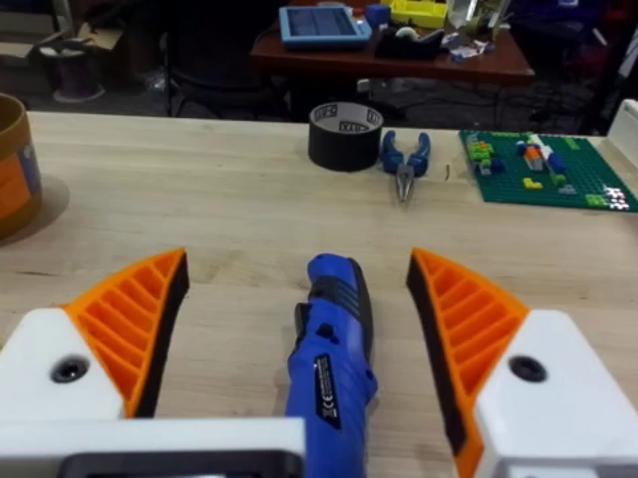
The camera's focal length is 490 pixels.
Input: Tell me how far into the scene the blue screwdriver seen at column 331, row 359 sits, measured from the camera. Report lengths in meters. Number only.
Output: 0.305
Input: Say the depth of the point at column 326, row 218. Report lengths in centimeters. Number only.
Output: 49.5
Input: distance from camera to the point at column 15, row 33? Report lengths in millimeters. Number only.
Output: 3081
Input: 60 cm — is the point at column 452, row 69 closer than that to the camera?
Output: Nope
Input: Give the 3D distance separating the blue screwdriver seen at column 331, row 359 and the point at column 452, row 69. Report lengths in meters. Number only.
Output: 1.061
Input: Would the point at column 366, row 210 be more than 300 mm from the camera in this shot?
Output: Yep
